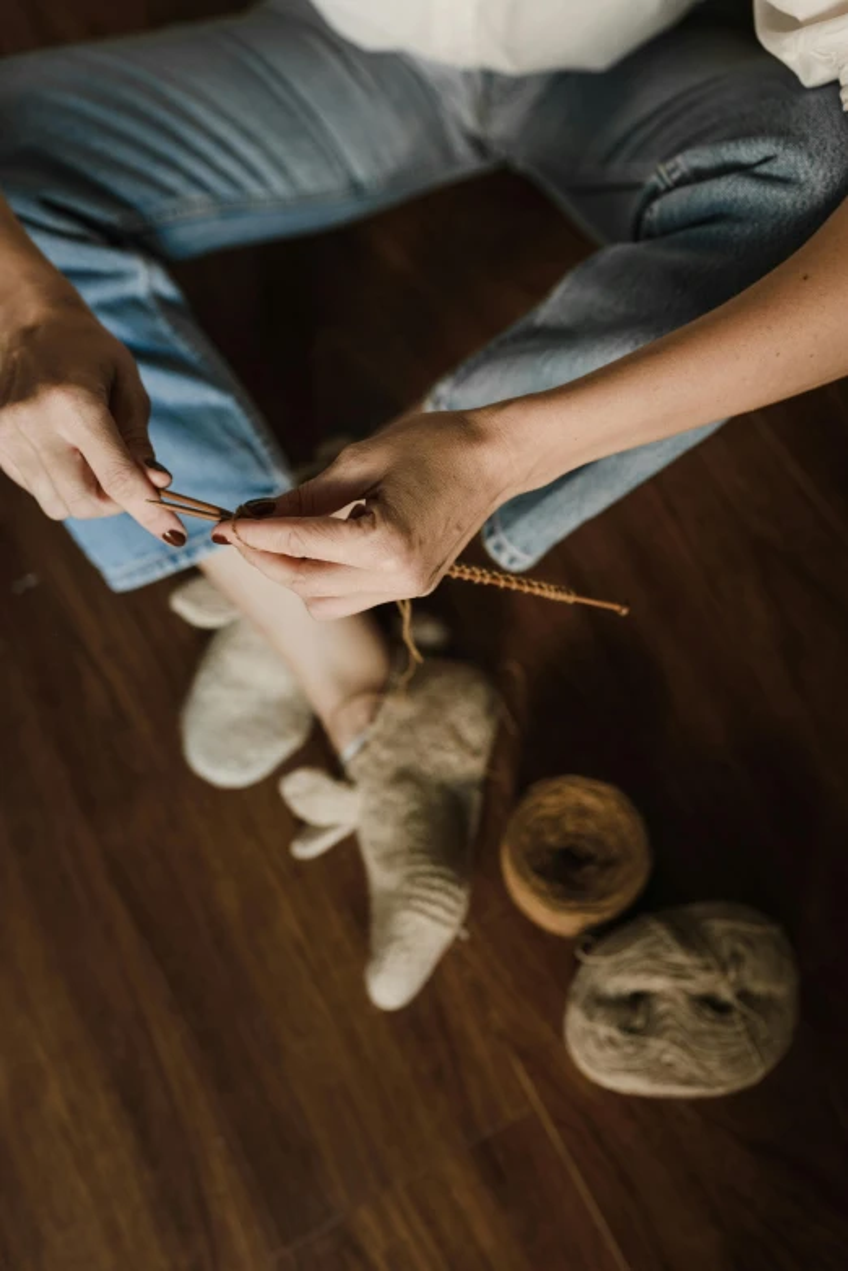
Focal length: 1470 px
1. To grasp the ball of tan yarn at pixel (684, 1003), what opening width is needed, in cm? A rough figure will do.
Maybe 11cm.
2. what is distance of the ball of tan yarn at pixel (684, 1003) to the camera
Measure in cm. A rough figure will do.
It's about 85cm away.
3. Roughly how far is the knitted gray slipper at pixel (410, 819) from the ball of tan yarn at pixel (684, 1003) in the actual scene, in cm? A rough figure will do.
It comes to 20cm.
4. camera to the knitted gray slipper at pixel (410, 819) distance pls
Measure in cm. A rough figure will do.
Close to 91cm.
